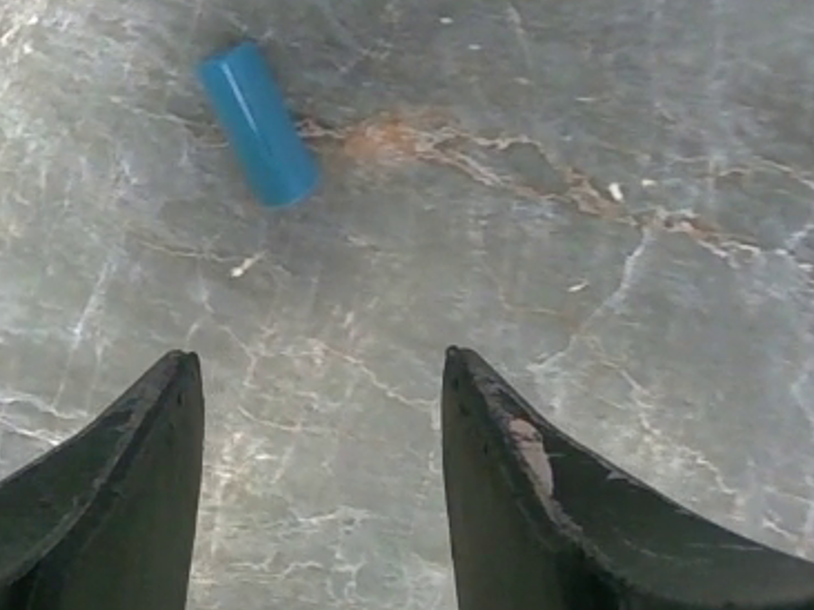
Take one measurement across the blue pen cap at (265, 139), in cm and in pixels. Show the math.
True size ≈ 3.2 cm
Edges: (220, 50), (297, 203)
Size in pixels = sqrt((297 - 220)^2 + (203 - 50)^2) = 171 px
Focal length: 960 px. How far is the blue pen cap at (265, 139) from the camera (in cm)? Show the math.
Distance = focal length * true size / size in pixels = 960 * 3.2 / 171 = 18.0 cm
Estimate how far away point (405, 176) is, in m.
0.20
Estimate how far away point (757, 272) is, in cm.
21.2
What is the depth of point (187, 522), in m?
0.13
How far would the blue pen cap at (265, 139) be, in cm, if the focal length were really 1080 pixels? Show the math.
Distance = focal length * true size / size in pixels = 1080 * 3.2 / 171 = 20.2 cm
